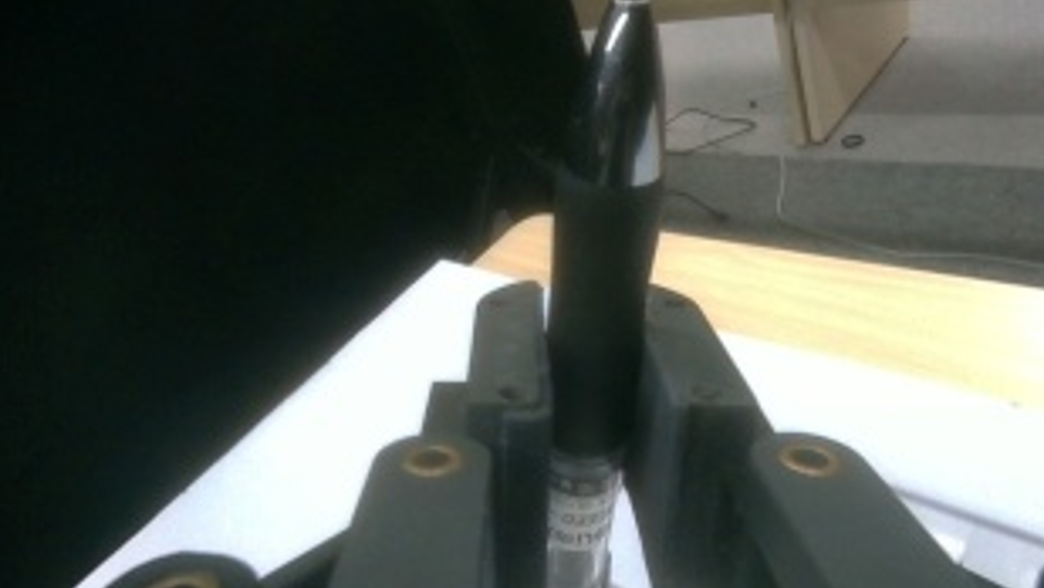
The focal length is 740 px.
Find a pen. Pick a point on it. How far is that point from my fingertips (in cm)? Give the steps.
Where the fingertips would meet: at (574, 333), depth ≈ 11.2 cm
Pen: at (609, 177), depth ≈ 7.8 cm
Forward = object depth - fingertip depth = 7.8 - 11.2 = -3.4 cm
Right of the fingertips ≈ 0.1 cm
Down from the fingertips ≈ -1.9 cm
Straight-line distance = √(forward² + right² + down²) = √((-3.4)² + 0.1² + (-1.9)²) = 3.9 cm
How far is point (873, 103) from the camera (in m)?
1.826
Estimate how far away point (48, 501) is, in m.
1.036
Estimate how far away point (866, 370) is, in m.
0.354
